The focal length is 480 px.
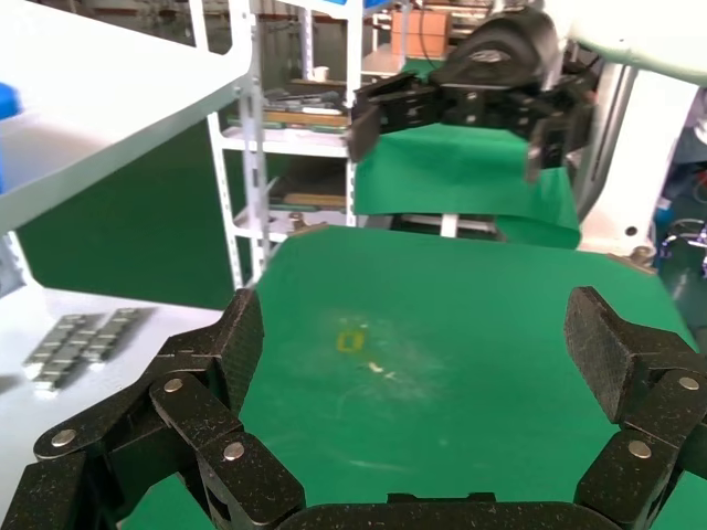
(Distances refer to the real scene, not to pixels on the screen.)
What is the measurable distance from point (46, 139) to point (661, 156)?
2026 millimetres

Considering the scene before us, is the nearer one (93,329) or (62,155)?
(62,155)

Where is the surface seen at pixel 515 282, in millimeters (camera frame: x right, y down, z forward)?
(238, 25, 694)

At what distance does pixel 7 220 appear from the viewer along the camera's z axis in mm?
299

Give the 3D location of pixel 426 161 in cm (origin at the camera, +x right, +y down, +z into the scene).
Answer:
(21.3, -29.7, 137.9)

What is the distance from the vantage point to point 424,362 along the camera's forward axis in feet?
1.837

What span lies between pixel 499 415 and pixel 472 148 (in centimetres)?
98.5

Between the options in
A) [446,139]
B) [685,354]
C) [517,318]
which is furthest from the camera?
[446,139]

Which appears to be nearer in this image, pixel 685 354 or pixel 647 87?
pixel 685 354

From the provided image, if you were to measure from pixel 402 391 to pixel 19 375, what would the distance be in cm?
55.7

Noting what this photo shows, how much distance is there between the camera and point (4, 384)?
68.6 cm

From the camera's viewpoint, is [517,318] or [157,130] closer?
[157,130]

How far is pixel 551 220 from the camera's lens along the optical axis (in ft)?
4.363

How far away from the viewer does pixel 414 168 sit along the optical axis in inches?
54.93

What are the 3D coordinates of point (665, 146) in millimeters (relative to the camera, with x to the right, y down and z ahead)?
(1195, -456, 1771)

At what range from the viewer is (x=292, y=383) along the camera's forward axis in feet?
1.754

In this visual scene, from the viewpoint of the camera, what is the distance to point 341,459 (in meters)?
0.455

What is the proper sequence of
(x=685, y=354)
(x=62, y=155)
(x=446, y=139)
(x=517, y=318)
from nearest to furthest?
(x=685, y=354)
(x=62, y=155)
(x=517, y=318)
(x=446, y=139)

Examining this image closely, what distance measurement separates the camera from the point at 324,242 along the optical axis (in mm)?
783

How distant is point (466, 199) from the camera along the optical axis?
4.632 feet

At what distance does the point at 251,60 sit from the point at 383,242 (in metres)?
0.339

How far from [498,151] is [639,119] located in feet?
2.669

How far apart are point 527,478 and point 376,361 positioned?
20.4 centimetres
